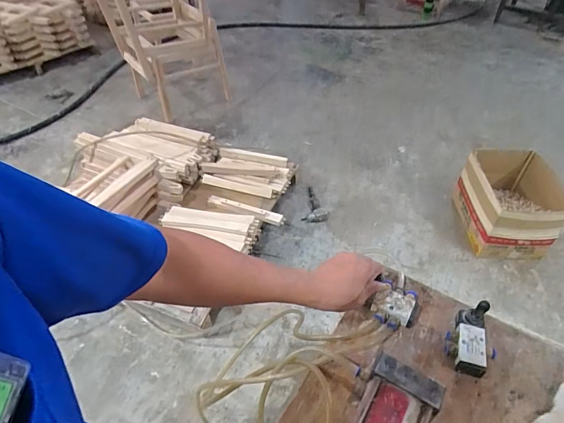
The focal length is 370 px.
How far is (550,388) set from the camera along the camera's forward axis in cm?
54.4

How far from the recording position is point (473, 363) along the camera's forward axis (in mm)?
556

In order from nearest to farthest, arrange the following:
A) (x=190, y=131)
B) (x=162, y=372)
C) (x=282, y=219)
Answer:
(x=162, y=372), (x=282, y=219), (x=190, y=131)

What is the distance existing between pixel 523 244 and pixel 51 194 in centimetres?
179.5

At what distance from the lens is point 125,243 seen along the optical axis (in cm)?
34.4

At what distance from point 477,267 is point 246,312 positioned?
1059 millimetres

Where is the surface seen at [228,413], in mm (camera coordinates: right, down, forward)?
(-182, 697, 1311)

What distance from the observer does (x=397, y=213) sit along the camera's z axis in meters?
1.901

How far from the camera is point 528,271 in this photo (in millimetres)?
1611

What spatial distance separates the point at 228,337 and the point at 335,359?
40.11 inches

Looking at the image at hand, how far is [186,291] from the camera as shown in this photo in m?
0.447

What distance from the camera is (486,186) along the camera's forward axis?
1.639m

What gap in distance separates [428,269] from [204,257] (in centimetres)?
142.8

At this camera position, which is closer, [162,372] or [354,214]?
[162,372]

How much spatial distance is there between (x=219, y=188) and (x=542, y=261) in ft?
5.350

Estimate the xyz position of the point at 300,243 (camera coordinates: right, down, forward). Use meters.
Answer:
(0.095, 0.155, 1.837)

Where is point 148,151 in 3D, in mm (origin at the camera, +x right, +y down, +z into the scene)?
(-753, -339, 2203)

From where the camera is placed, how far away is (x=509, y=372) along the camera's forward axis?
0.565m

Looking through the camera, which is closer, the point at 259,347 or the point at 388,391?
the point at 388,391

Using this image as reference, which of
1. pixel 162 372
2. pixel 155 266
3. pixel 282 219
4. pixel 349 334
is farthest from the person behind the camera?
pixel 282 219

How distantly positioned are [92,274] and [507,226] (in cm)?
165.2

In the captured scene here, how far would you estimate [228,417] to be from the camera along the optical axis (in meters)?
1.304

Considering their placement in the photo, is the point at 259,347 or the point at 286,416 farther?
the point at 259,347
